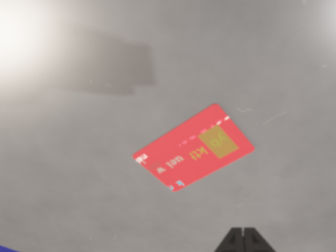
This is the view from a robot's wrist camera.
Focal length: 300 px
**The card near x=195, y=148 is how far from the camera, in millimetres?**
Roughly 240 mm.

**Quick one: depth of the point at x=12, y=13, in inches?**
Roughly 7.8 in.

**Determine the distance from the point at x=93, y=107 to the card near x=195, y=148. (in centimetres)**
My estimate is 8.1 cm.

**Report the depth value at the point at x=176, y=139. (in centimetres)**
The camera is 23.7 cm from the point at x=176, y=139.

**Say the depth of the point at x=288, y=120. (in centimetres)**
The depth is 21.5 cm.

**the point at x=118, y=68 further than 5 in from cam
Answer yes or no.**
yes

